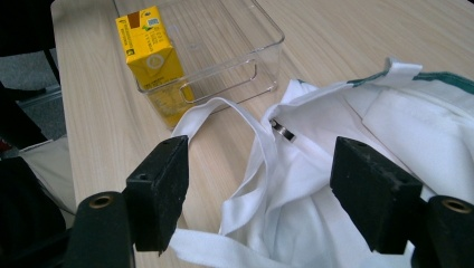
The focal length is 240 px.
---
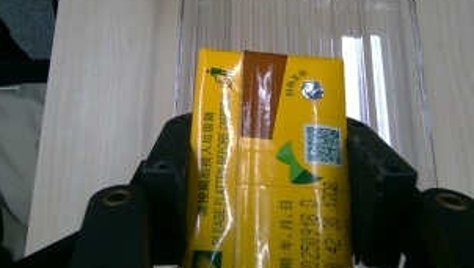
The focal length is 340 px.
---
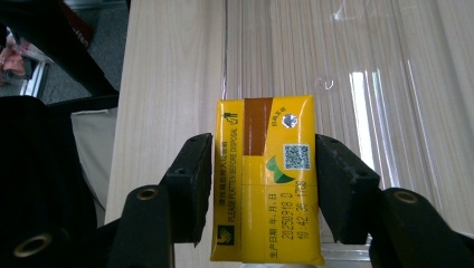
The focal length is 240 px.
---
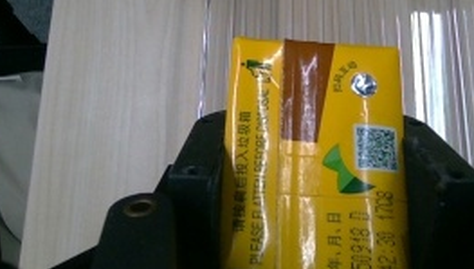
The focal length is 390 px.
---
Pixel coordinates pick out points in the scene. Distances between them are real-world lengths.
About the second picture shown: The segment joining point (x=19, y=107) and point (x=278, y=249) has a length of 38.6 centimetres.
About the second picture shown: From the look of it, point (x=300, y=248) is 7.3 centimetres from the camera.
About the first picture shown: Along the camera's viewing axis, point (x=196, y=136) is 28.9 centimetres out.
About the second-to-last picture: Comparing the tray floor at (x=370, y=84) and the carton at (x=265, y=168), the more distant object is the tray floor.
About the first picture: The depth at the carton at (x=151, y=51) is 20.0 centimetres.
